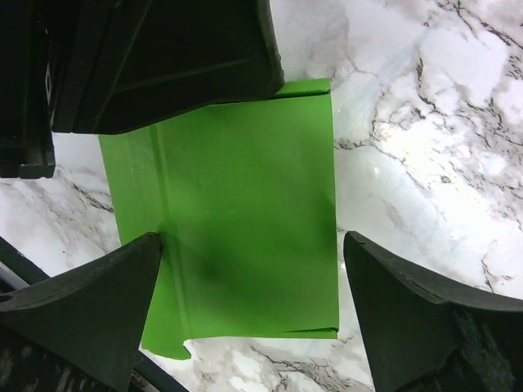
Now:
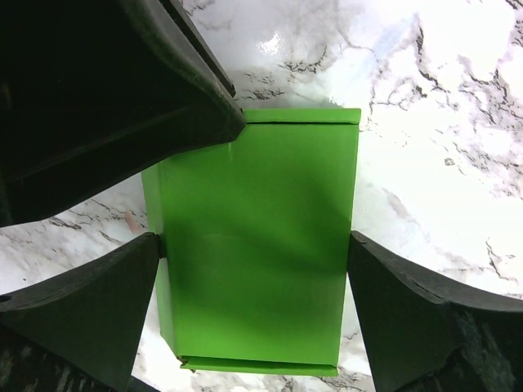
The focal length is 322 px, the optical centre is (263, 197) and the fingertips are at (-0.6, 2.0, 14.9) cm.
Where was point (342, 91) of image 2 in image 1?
[348, 109]
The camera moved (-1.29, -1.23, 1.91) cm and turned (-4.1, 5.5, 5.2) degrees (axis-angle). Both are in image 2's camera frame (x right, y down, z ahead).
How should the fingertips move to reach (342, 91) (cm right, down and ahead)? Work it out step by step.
Same point in image 1: (348, 109)
Lens distortion: small
Without the rotation = (348, 109) rotated by (4.1, -5.5, -5.2) degrees = (308, 80)
Parallax in x = 308 - 342 = -34 px
Pixels from centre = 308 - 263 = 45 px
Depth = (focal length · move right - pixels from centre · move ahead) / parallax = (322 · (-1.29) - 45 · 1.91) / (-34) = (-415.38 - 85.95) / (-34) = -501.33 / (-34) = 14.7 cm
Right of the camera = (x - centre x) · depth / focal length = (342 - 263) · 14.7 / 322 = 3.6 cm
Down from the camera = (y - centre y) · depth / focal length = (91 - 197) · 14.7 / 322 = -4.8 cm
Offset = (right, down, depth) - fingertips = (3.6, -4.8, 14.7) - (-0.6, 2.0, 14.9) = (4.2, -6.8, -0.2) cm
Between the fingers? no
